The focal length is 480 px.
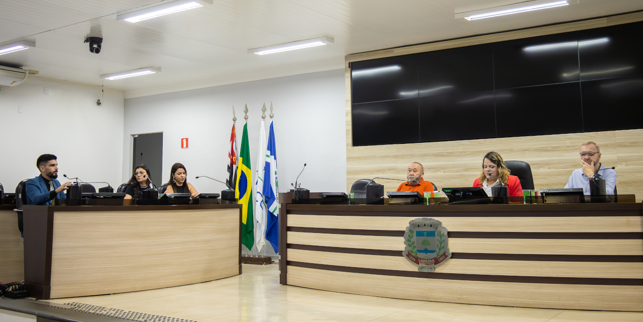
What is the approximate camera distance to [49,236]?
13.7 ft

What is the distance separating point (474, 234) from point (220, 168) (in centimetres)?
538

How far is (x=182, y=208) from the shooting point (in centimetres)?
504

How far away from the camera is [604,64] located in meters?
5.41

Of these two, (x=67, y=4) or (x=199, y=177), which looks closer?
(x=67, y=4)

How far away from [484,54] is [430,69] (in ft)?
2.30

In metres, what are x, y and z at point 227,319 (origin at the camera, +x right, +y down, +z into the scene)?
(-0.70, 1.18, 3.59)

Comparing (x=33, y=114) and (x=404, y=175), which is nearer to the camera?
(x=404, y=175)

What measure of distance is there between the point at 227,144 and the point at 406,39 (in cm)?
364

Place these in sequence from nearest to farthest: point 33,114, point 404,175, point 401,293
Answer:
1. point 401,293
2. point 404,175
3. point 33,114

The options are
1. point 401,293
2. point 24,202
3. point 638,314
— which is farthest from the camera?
point 24,202

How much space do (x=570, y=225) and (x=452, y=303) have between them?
1101 millimetres

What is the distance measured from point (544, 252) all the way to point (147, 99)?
7855mm

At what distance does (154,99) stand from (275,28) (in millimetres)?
4272

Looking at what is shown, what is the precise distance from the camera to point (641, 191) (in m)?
5.17

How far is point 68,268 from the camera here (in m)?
4.27

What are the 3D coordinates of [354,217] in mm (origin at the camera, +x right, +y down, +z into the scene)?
(310, 520, 4441)

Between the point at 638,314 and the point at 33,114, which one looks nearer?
the point at 638,314

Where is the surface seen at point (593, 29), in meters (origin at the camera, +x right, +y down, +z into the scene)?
(3.12, -1.51, 5.49)

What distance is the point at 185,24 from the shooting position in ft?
18.9

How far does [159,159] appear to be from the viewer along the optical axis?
30.1ft

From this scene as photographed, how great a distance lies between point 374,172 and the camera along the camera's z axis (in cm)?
664

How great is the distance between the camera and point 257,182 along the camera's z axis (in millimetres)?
7258
